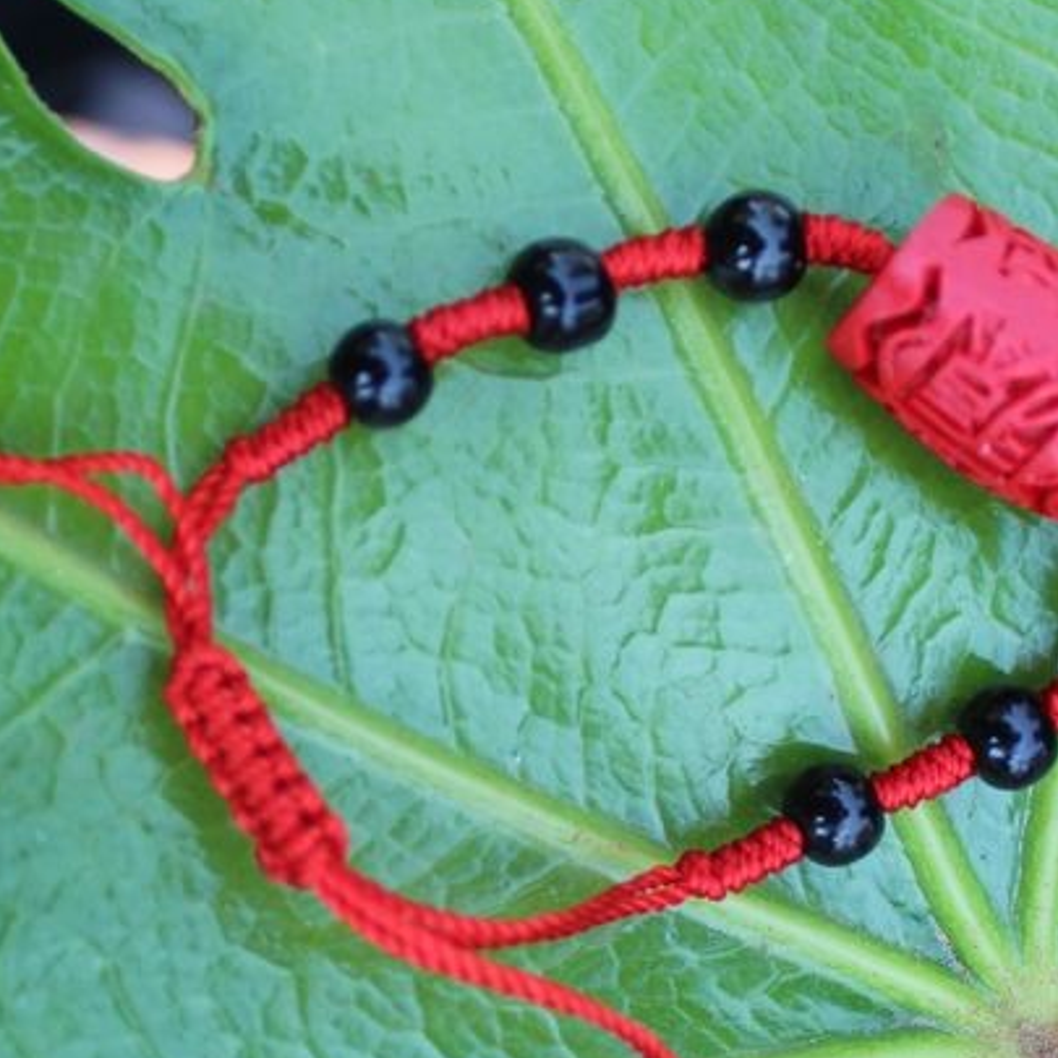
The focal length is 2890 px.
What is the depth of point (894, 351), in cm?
18.7
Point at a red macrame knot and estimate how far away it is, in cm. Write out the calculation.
Location: (254, 766)
Edges: (181, 649), (322, 879)
Size in the image = √((322 - 181)² + (879 - 649)²) = 270 px
Physical size ≈ 1.7 cm
Depth = focal length × physical size / size in the image = 2890 × 1.7 / 270 = 18.2 cm
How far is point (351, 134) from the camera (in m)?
0.19
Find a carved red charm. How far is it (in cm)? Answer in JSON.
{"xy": [1004, 359], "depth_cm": 18.3}
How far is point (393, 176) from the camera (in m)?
0.19
